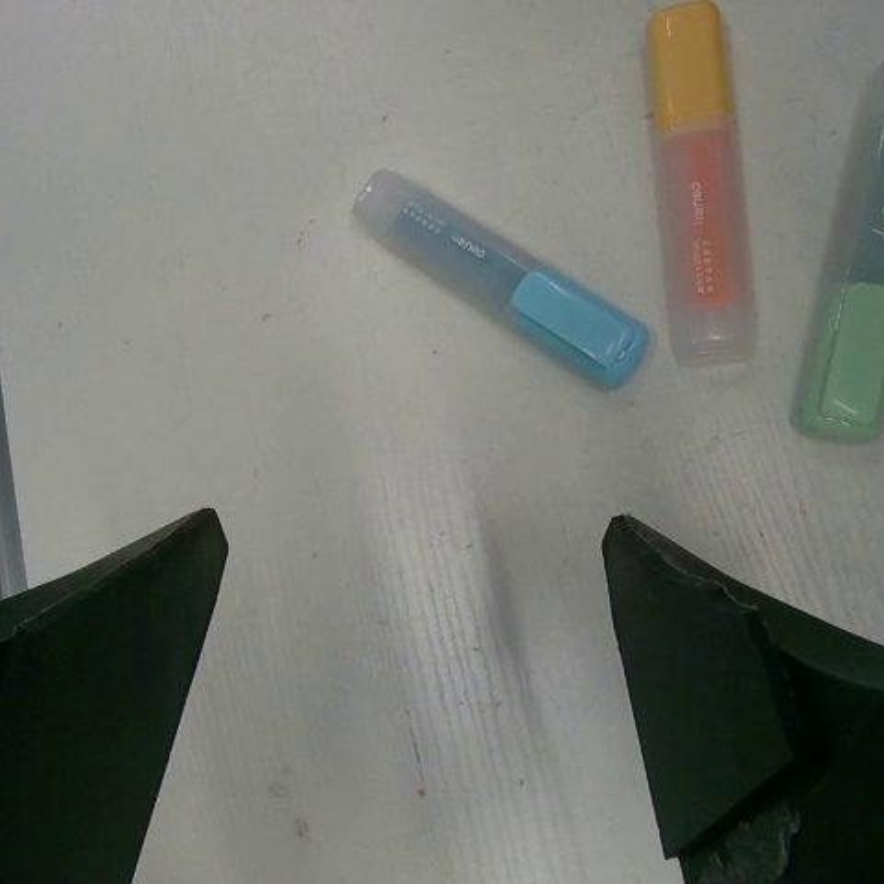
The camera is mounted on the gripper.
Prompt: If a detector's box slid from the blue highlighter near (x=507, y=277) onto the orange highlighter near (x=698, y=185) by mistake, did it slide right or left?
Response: Right

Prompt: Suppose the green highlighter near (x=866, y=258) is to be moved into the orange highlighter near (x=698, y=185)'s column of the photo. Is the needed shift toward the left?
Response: Yes

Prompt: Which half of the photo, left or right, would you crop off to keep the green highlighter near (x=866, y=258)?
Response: Left

